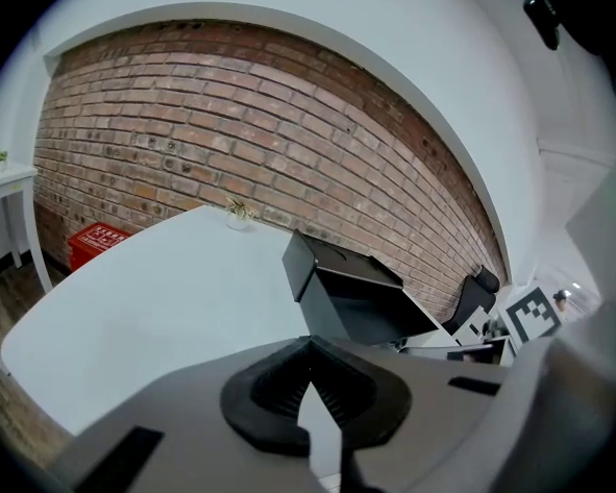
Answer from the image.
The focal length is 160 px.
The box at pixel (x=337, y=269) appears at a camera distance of 25 centimeters.
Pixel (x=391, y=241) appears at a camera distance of 69 centimeters.
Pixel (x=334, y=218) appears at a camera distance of 60 centimeters.
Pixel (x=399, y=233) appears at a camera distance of 69 centimeters.
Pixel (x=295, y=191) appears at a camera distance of 54 centimeters.
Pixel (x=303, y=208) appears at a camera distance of 57 centimeters.
